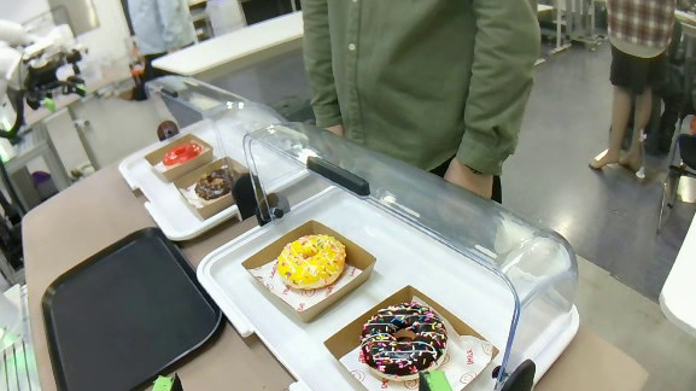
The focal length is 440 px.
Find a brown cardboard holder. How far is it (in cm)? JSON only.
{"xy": [361, 260], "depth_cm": 56.8}
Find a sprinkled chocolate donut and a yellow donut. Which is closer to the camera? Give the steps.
Sprinkled chocolate donut: at (404, 338), depth ≈ 44.0 cm
Yellow donut: at (310, 261), depth ≈ 56.9 cm
Comparison: 44.0 < 56.9
Closer to the camera: sprinkled chocolate donut
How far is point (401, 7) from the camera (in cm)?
58.3
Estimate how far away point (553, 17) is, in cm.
358.8
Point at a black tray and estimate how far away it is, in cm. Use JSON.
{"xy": [128, 311], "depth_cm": 60.8}
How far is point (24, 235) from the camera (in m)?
0.869
